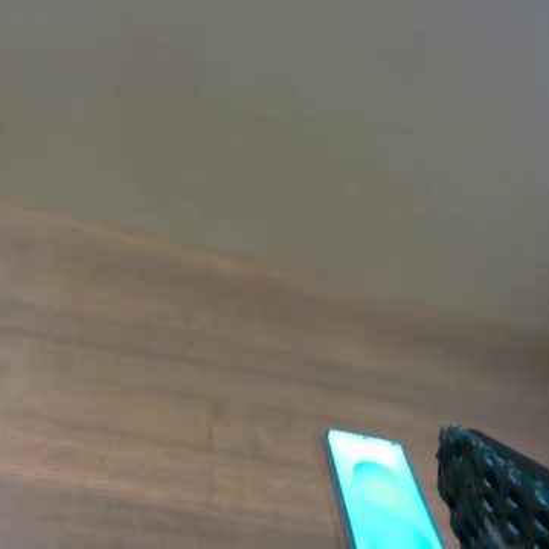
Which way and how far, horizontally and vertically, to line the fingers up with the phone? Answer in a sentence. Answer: The horizontal and vertical correction to target the phone is 4.8 inches to the right and 9.2 inches down.
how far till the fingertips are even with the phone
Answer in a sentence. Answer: The approach depth from the fingertips to the phone is about 6.8 inches.
